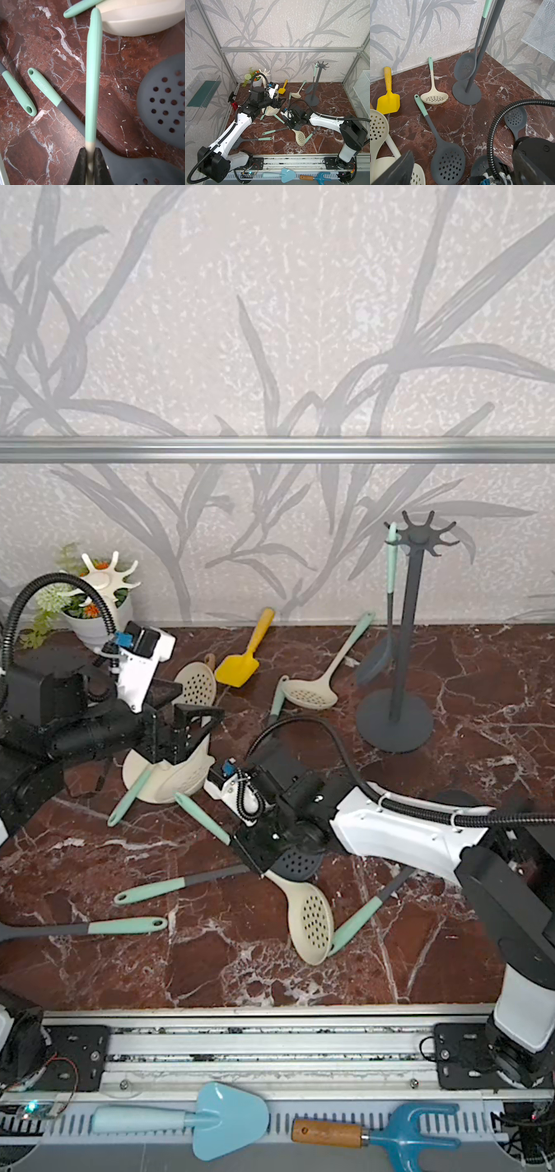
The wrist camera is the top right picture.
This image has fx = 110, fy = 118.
- is the dark grey utensil rack at 479,62 left of the jaws
Reply YES or NO.
- NO
- please estimate depth for the dark grey utensil rack at 479,62
- The dark grey utensil rack at 479,62 lies at roughly 401 mm from the camera.
